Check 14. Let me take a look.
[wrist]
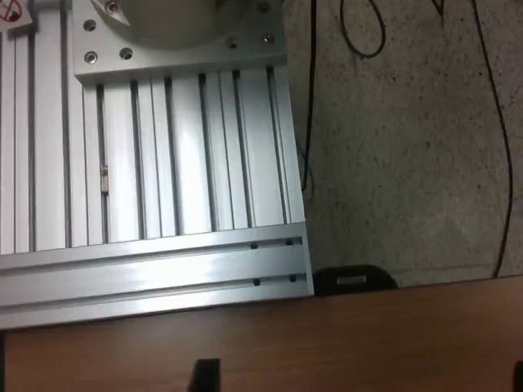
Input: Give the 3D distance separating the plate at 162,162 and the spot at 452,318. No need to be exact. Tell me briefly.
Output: Estimated: 0.29 m.
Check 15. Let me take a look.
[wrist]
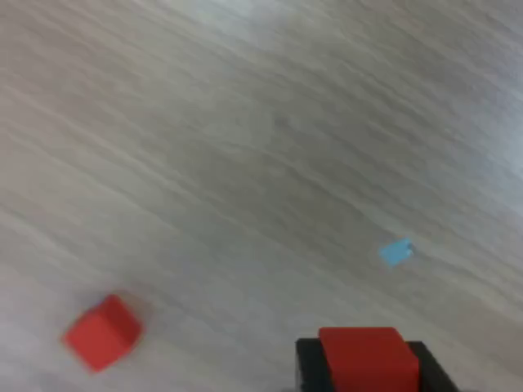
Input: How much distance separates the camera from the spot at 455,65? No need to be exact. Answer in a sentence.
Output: It's about 0.23 m away.
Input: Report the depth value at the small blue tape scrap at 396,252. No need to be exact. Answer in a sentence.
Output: The camera is 0.25 m from the small blue tape scrap at 396,252.
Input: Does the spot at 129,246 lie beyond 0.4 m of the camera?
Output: No.
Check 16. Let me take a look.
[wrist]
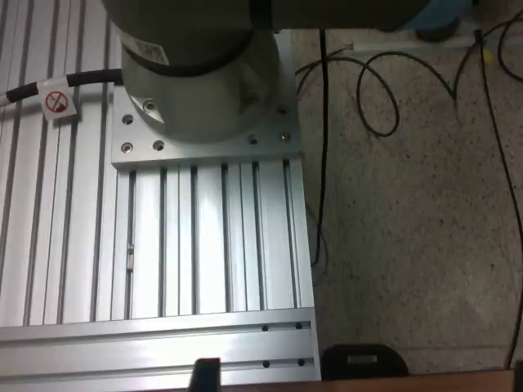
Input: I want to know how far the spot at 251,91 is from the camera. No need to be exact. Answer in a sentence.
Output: I'd say 0.43 m.
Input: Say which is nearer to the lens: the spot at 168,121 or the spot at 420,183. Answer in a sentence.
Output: That would be the spot at 168,121.
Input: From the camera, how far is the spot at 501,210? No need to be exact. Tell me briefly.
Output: Looks like 1.27 m.
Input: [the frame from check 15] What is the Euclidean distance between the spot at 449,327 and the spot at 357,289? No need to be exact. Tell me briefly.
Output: Somewhere around 0.05 m.
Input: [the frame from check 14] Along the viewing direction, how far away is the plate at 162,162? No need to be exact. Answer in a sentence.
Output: It's roughly 0.42 m from the lens.
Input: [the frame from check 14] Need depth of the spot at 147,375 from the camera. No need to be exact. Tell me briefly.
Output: About 0.45 m from the camera.
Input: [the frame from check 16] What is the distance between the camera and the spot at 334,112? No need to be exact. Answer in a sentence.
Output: The spot at 334,112 sits about 1.38 m away.
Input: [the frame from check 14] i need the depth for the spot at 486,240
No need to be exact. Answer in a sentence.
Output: The depth is 1.20 m.
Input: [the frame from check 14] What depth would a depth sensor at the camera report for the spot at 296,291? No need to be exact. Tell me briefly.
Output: About 0.39 m from the camera.
